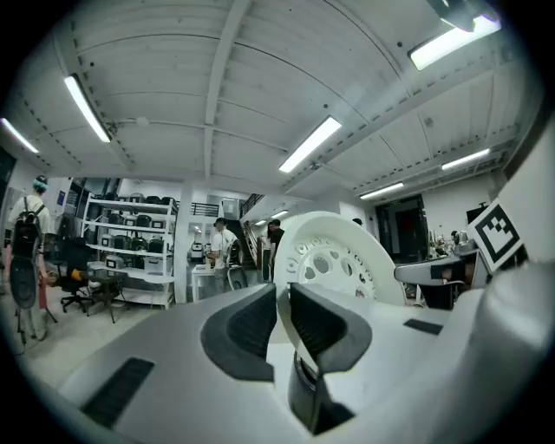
[request] The surface at 297,108 to the surface at 268,179, how far?
[reply] About 196 centimeters apart.
[request] Report the depth value at the surface at 313,166.
[reply] Roughly 216 centimeters from the viewpoint.
[request] Check: the surface at 268,179 nearer than 600 centimeters to camera?
[reply] Yes.
[request] I'm checking: the surface at 376,140 further than 400 centimeters from the camera?
[reply] No.
[request] What distance is there between the surface at 376,140 and the surface at 250,185?
[reply] About 294 centimeters.
[request] Please give distance of the surface at 185,233 from the surface at 313,166.
[reply] About 285 centimeters apart.
[request] What's the depth to the surface at 173,148?
[reply] Approximately 181 centimeters.
